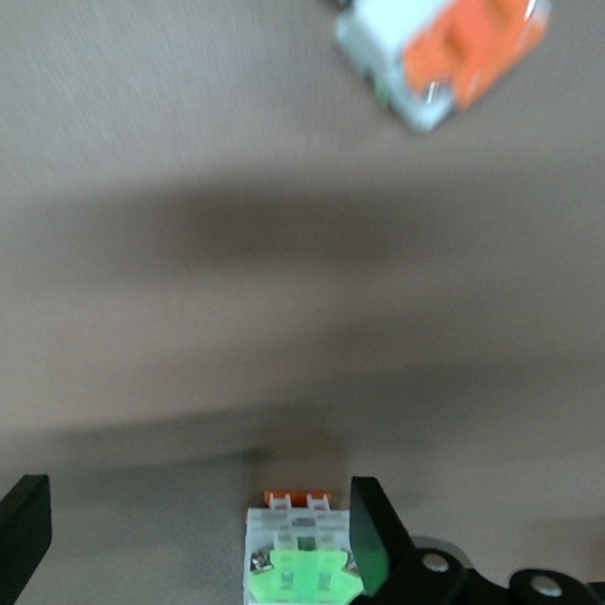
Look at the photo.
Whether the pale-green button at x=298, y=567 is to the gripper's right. Yes
